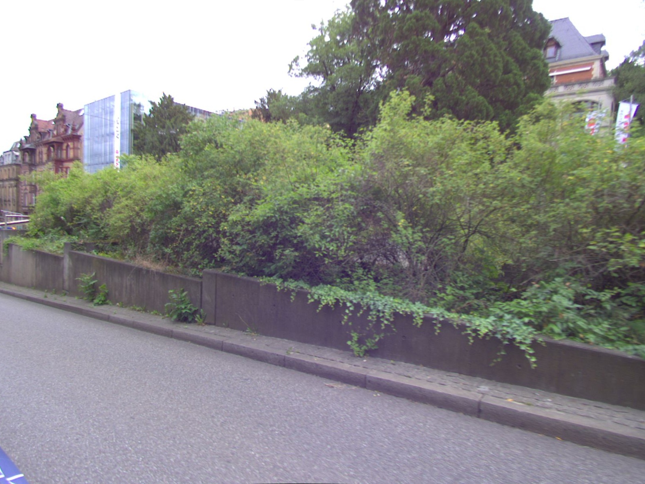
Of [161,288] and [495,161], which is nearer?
[495,161]

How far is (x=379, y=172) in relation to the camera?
5.22 metres

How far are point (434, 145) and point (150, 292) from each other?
579 centimetres

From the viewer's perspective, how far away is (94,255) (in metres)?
9.46

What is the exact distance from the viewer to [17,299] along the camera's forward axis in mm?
10946

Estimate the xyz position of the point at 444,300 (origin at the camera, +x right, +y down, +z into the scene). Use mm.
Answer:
(1493, 695, 5034)

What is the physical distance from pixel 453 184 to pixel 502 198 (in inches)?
28.2

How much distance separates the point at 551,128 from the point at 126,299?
26.6ft

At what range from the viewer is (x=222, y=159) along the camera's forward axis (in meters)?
7.43

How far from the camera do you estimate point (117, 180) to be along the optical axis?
10.2 metres

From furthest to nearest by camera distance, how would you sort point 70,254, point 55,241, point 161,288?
1. point 55,241
2. point 70,254
3. point 161,288

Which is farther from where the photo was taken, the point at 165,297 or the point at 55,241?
the point at 55,241

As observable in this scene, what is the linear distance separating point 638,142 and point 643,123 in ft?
0.89

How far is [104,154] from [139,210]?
164 ft

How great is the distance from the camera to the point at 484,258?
20.1 ft

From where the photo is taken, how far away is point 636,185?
440 centimetres

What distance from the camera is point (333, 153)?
21.7 feet

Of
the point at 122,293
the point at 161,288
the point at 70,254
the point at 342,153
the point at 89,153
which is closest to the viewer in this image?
the point at 342,153

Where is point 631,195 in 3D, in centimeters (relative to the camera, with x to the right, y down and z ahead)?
(317, -47, 431)

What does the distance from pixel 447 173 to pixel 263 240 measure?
3.30 metres

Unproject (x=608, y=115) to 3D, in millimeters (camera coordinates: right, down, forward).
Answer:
(3378, -1453, 4935)

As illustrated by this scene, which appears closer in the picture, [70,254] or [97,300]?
[97,300]

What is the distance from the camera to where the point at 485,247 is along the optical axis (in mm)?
5971
